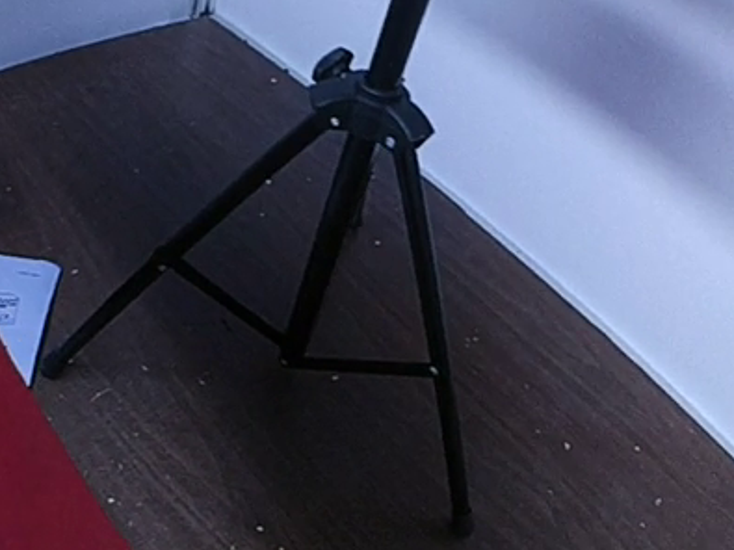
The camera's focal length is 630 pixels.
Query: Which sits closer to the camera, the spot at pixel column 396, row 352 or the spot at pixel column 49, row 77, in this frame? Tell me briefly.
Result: That would be the spot at pixel column 396, row 352.
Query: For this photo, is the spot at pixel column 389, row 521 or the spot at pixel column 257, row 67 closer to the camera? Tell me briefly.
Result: The spot at pixel column 389, row 521 is closest.
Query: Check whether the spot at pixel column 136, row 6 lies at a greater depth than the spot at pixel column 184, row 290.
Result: yes
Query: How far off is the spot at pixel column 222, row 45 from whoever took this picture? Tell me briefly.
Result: It's roughly 33.5in from the lens.
